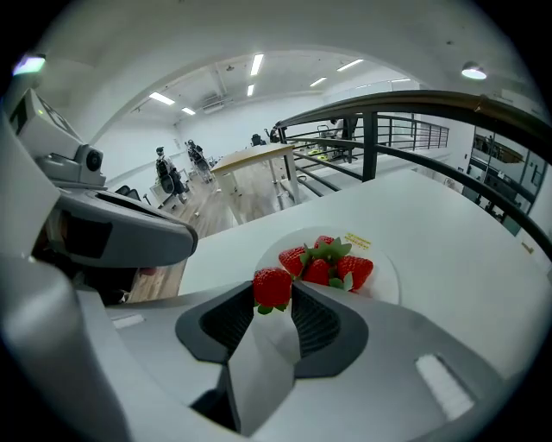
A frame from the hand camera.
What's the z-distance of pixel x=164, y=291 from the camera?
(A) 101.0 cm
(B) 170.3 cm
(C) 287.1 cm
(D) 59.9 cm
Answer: A
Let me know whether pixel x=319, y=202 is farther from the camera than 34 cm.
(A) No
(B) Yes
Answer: A
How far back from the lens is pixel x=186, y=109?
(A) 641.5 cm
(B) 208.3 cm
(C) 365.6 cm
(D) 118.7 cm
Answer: C
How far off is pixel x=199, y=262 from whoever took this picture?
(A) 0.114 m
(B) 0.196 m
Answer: B
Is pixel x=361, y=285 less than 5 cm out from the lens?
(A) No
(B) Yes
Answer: A
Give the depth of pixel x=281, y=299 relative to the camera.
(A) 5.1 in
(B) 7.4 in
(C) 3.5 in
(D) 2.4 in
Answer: C
